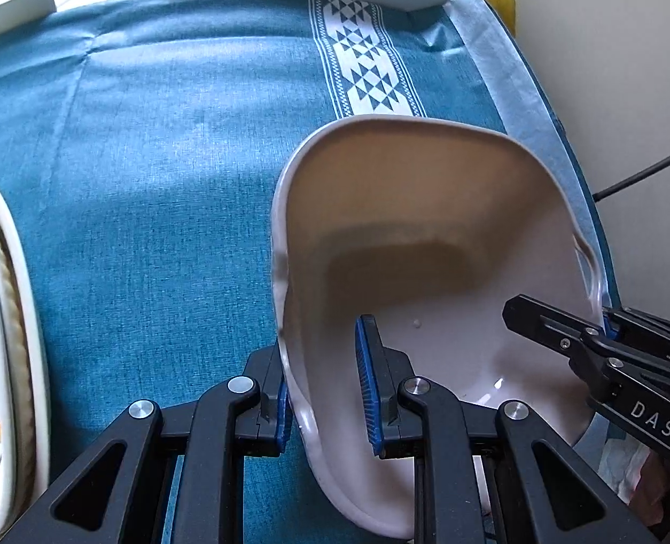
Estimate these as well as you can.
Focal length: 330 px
How far away does the surface at (309, 492) sit from the point where this was shot in m?
0.122
Next: the surface at (156, 52) or the surface at (583, 354), which is closer to the camera?
surface at (583, 354)
please estimate depth for the surface at (57, 168)
In m, please.
0.119
How far apart are the surface at (379, 375) and the surface at (286, 0) in real space, point to point in m?
0.265
Measure how much further back the surface at (472, 76) is relative to the surface at (379, 375). In m, please.
0.131
How far away does the surface at (286, 0) sit from the point where this was shot in m?
0.190
what is distance between the surface at (57, 168) and the surface at (583, 354)
In m, please.
0.254
